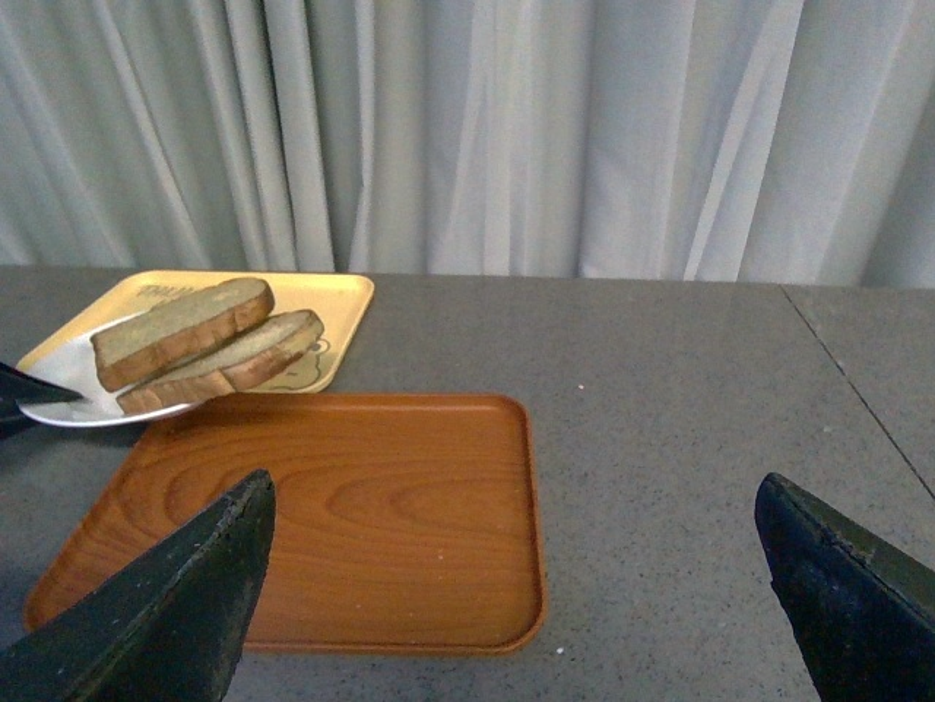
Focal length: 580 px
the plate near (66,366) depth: 504 millimetres.
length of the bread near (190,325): 133 millimetres.
